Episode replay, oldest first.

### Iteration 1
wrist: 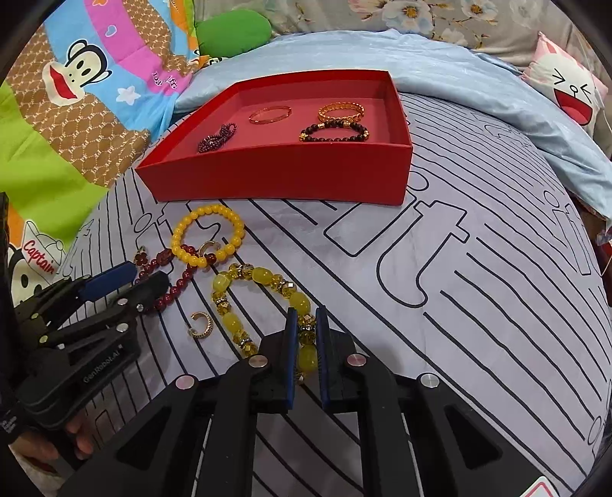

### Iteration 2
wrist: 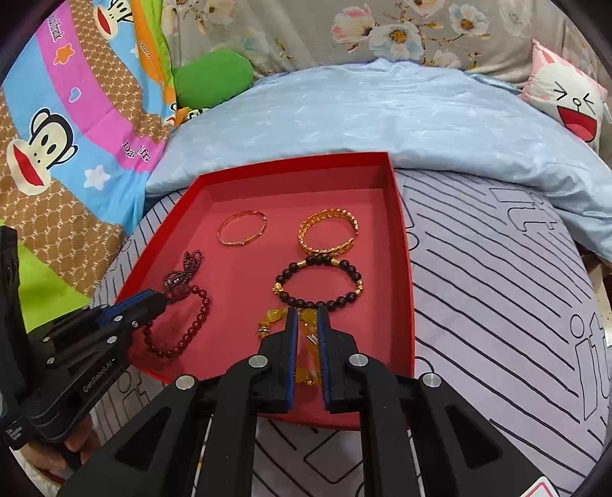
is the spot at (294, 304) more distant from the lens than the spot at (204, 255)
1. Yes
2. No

2. No

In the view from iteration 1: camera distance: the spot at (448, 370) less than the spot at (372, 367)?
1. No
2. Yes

1. No

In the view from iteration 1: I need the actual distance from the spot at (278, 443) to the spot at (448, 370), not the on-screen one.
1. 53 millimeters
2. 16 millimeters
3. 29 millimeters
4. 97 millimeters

4. 97 millimeters

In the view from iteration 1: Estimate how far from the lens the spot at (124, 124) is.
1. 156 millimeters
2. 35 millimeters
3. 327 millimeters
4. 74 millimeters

3. 327 millimeters

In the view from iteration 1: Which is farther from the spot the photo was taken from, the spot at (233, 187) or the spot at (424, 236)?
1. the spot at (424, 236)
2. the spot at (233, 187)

2. the spot at (233, 187)

